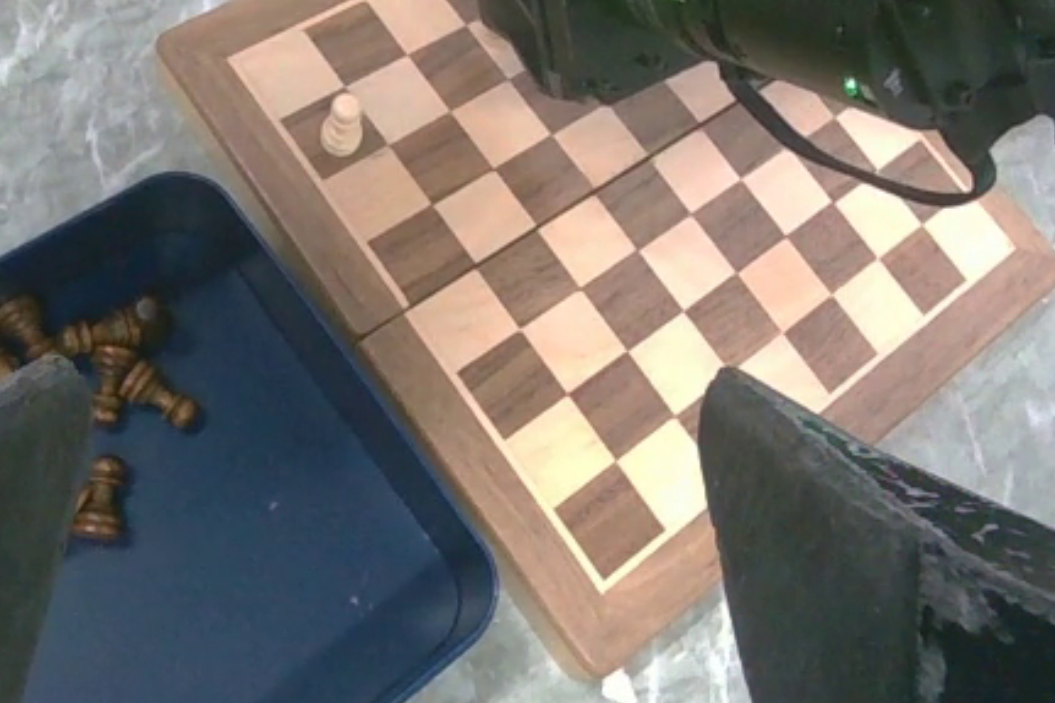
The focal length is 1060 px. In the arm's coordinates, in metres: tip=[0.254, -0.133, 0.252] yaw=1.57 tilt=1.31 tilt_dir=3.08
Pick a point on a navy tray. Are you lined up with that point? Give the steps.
Navy tray: at (243, 635)
Where the gripper would land if it went straight down: (258, 584)
Error right in the picture ≈ -0.004 m
Error up in the picture ≈ -0.017 m
Picture right, in the arm's axes = (cos(yaw), sin(yaw)) = (cos(1.57), sin(1.57)) = (0.001, 1.000)
Picture up, in the arm's axes = (-sin(yaw), cos(yaw)) = (-1.000, 0.001)
Move = error right · picture right + error up · picture up = -0.004 · (0.001, 1.000) + (-0.017) · (-1.000, 0.001) = (0.017, -0.004) m
Target = tip + move = (0.254, -0.133) + (0.017, -0.004) = (0.271, -0.137) m
Length of the move = √(0.017² + (-0.004)²) = 0.017 m
Lined up (within 0.02 m)? 0.017 < 0.02, so yes
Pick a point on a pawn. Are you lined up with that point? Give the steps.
Pawn: at (143, 390)
Where the gripper would land if it went straight down: (258, 584)
Error right in the picture ≈ -0.046 m
Error up in the picture ≈ 0.062 m
Picture right, in the arm's axes = (cos(yaw), sin(yaw)) = (cos(1.57), sin(1.57)) = (0.001, 1.000)
Picture up, in the arm's axes = (-sin(yaw), cos(yaw)) = (-1.000, 0.001)
Move = error right · picture right + error up · picture up = -0.046 · (0.001, 1.000) + 0.062 · (-1.000, 0.001) = (-0.062, -0.046) m
Target = tip + move = (0.254, -0.133) + (-0.062, -0.046) = (0.192, -0.179) m
Length of the move = √((-0.062)² + (-0.046)²) = 0.077 m
Lined up (within 0.02 m)? 0.077 ≥ 0.02, so no
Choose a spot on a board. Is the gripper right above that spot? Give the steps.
Board: at (561, 251)
Where the gripper would land if it went straight down: (258, 584)
Error right in the picture ≈ 0.106 m
Error up in the picture ≈ 0.126 m
Picture right, in the arm's axes = (cos(yaw), sin(yaw)) = (cos(1.57), sin(1.57)) = (0.001, 1.000)
Picture up, in the arm's axes = (-sin(yaw), cos(yaw)) = (-1.000, 0.001)
Move = error right · picture right + error up · picture up = 0.106 · (0.001, 1.000) + 0.126 · (-1.000, 0.001) = (-0.126, 0.106) m
Target = tip + move = (0.254, -0.133) + (-0.126, 0.106) = (0.128, -0.027) m
Length of the move = √((-0.126)² + 0.106²) = 0.165 m
Lined up (within 0.02 m)? 0.165 ≥ 0.02, so no
